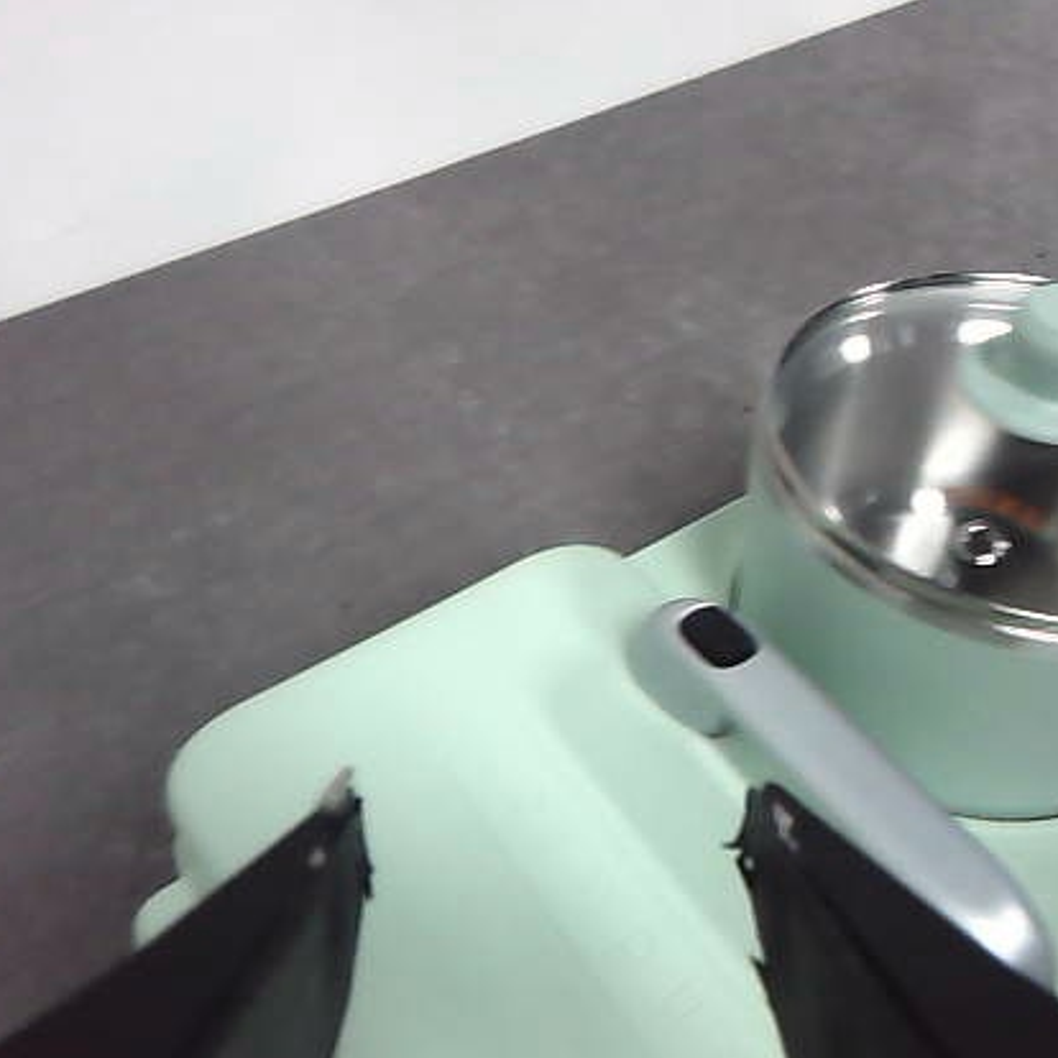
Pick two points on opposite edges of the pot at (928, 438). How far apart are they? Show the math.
Real span ≈ 16.0 cm
Edge pixels: (1006, 817), (1038, 279)
Apparent span = sqrt((1038 - 1006)^2 + (817 - 279)^2) = 539 px
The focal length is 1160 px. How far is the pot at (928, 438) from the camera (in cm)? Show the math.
Distance from the camera = focal length * real span / apparent span = 1160 * 16.0 / 539 = 34.4 cm
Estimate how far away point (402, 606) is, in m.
0.49
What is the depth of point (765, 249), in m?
0.68
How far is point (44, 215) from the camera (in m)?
0.61
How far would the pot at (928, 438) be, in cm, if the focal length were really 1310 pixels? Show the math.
Distance from the camera = focal length * real span / apparent span = 1310 * 16.0 / 539 = 38.9 cm
